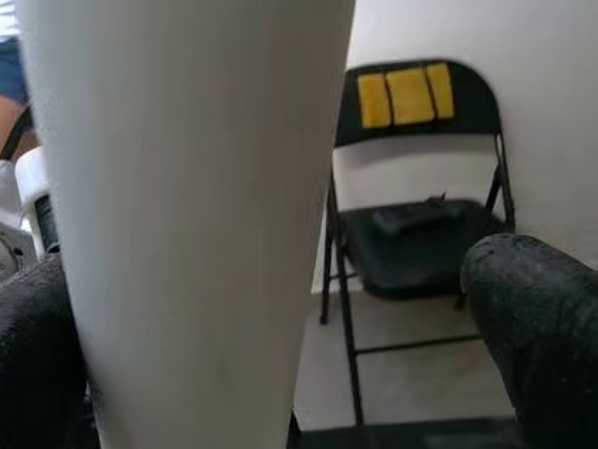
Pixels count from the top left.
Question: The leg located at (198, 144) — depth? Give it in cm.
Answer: approx. 5.9 centimetres

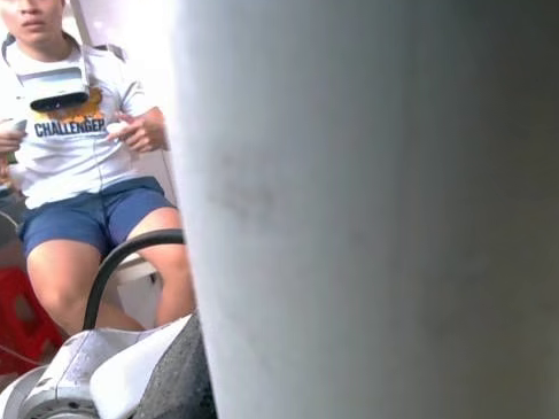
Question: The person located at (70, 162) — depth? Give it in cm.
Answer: approx. 127.0 centimetres

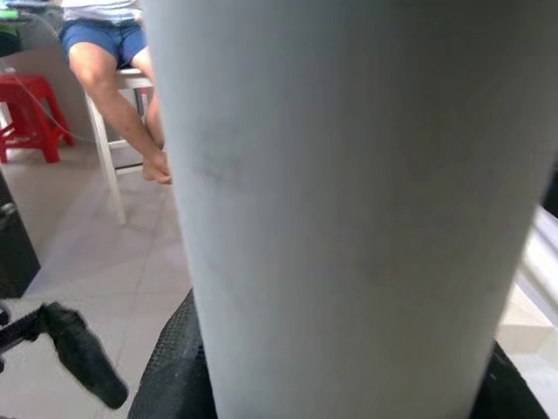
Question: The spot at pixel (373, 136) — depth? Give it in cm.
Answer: approx. 4.1 centimetres

